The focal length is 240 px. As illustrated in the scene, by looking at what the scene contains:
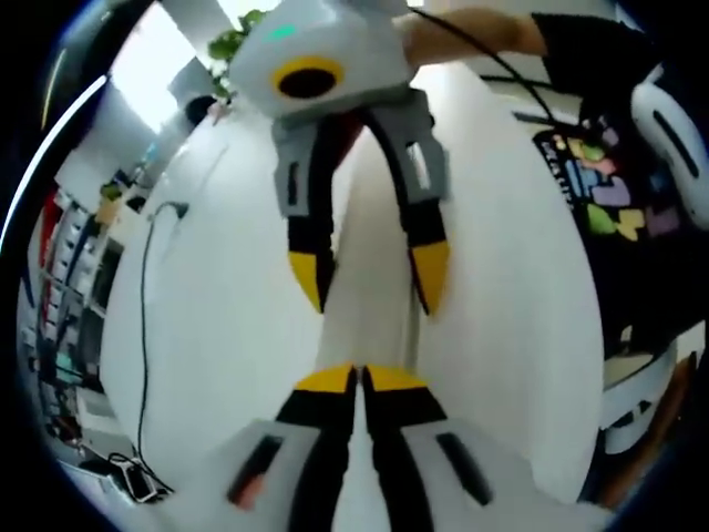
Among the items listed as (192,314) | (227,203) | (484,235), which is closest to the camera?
(484,235)

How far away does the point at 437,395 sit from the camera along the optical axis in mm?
135

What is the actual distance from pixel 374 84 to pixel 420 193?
2.33 inches

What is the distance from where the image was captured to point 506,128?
0.218 m

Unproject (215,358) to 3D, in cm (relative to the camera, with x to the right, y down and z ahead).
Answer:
(-15.8, 10.2, 20.0)

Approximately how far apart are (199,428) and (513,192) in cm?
42.2

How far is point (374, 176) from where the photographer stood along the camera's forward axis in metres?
0.187

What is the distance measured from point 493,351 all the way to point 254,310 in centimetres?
21.3

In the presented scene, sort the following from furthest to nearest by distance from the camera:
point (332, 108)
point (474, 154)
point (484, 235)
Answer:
point (474, 154), point (484, 235), point (332, 108)

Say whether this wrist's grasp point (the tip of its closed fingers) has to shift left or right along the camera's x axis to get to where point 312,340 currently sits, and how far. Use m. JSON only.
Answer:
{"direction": "left", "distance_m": 0.037}

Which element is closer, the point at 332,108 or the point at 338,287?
the point at 332,108

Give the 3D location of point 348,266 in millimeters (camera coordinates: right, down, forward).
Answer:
(-9, 2, 160)

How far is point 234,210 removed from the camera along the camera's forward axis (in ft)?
0.980

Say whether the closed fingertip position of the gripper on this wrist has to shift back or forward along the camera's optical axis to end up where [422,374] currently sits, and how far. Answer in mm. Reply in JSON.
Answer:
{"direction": "forward", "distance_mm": 21}

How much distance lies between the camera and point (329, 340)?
13.9 centimetres

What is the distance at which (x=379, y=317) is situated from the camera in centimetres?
13.8

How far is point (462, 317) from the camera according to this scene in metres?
0.153

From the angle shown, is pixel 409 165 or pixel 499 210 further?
pixel 499 210

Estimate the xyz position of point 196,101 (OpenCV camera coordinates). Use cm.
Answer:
(-116.1, -114.3, 100.8)

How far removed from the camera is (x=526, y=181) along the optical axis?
0.592 ft

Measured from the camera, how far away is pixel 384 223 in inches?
6.69

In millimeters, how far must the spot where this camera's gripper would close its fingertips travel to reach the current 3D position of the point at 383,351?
16

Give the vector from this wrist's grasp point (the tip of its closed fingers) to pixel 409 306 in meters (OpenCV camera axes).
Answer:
(0.032, -0.024, 0.018)

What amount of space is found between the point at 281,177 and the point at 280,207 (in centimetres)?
1.9

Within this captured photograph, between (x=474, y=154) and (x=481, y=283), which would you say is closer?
(x=481, y=283)

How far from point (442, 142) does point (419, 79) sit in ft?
0.773

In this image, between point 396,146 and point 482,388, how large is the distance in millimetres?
161
